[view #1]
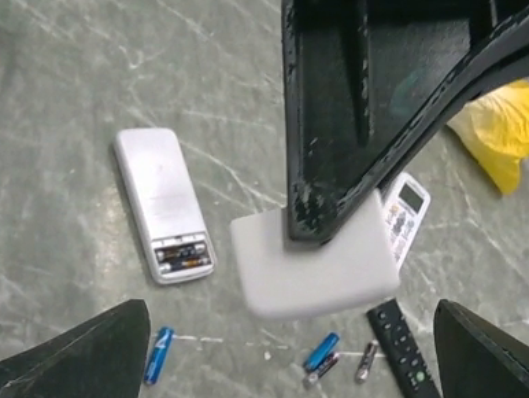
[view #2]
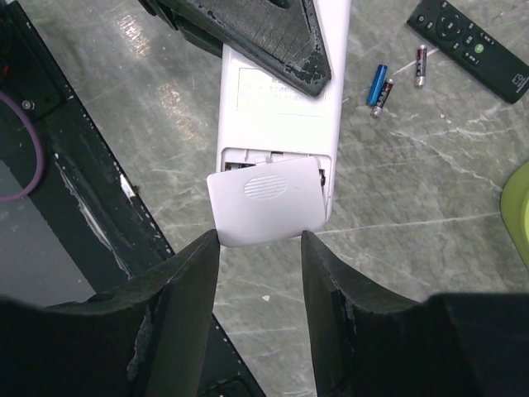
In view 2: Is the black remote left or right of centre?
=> right
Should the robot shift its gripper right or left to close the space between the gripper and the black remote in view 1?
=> right
